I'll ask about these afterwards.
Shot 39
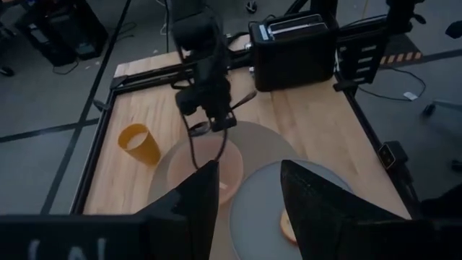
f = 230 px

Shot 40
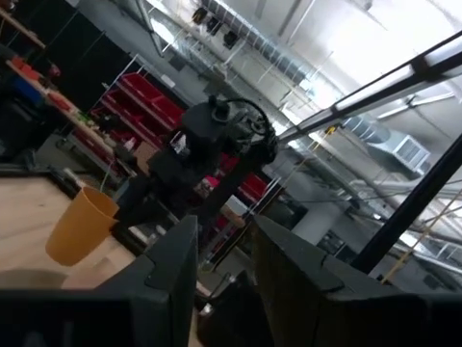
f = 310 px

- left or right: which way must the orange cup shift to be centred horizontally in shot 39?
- Right.
